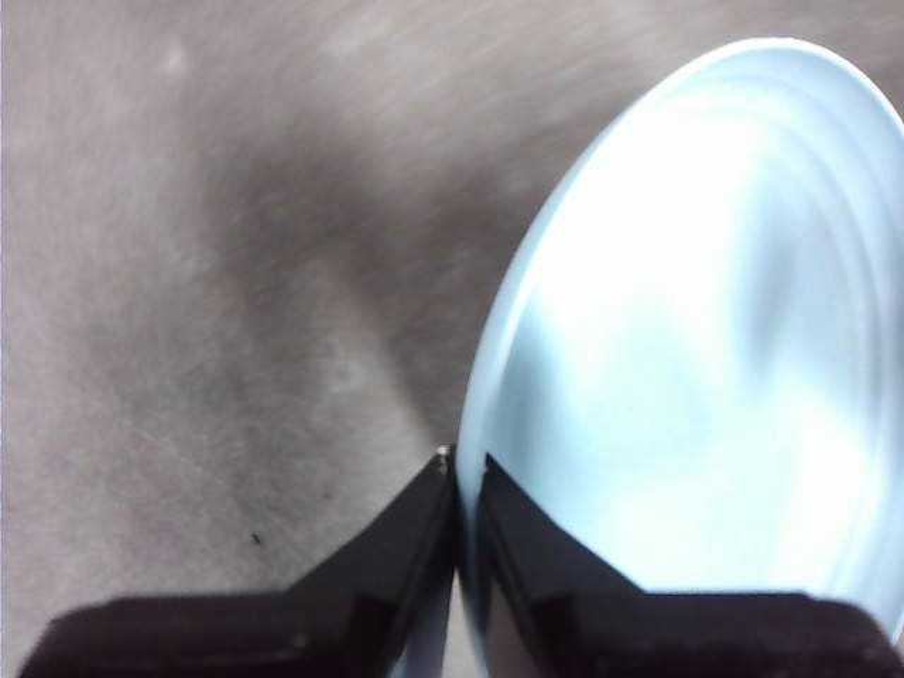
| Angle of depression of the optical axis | 78 deg |
